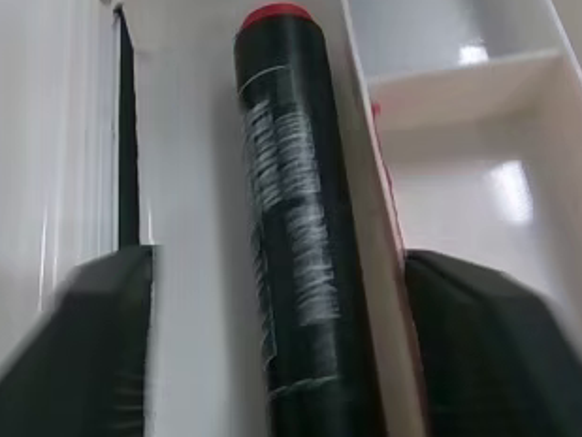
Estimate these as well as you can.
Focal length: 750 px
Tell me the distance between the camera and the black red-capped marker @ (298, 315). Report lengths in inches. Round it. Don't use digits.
Four inches
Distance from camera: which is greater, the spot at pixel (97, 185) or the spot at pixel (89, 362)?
The spot at pixel (97, 185)
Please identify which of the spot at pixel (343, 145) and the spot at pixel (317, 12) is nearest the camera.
The spot at pixel (343, 145)
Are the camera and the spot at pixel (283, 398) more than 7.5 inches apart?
No
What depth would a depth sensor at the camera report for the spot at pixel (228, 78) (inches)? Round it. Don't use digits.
Six inches
